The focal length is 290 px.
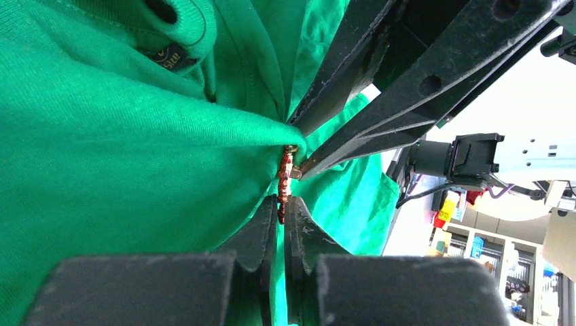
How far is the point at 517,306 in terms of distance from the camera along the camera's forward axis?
3.44m

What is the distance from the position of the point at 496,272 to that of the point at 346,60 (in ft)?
15.13

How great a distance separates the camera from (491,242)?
4090 mm

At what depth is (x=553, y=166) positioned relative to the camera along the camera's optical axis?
0.38 meters

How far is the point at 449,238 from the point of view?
4.24 metres

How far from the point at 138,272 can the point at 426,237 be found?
1008 mm

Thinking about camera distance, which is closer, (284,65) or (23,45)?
(23,45)

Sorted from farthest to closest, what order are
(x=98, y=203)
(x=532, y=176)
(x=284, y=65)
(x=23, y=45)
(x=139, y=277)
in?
1. (x=532, y=176)
2. (x=284, y=65)
3. (x=98, y=203)
4. (x=23, y=45)
5. (x=139, y=277)

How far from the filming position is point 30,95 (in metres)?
0.09

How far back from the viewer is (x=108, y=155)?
12.0 cm

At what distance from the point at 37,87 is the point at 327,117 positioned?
13.1 centimetres

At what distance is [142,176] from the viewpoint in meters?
0.13

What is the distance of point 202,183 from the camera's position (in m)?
0.16

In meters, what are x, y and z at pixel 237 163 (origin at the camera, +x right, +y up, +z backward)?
(-0.030, 0.002, -0.171)

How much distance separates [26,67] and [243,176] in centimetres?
11.1

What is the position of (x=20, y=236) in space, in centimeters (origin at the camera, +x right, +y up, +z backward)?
(-9.5, -2.5, -10.2)

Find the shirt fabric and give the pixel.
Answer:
[122, 136]

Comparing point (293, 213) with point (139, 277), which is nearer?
point (139, 277)
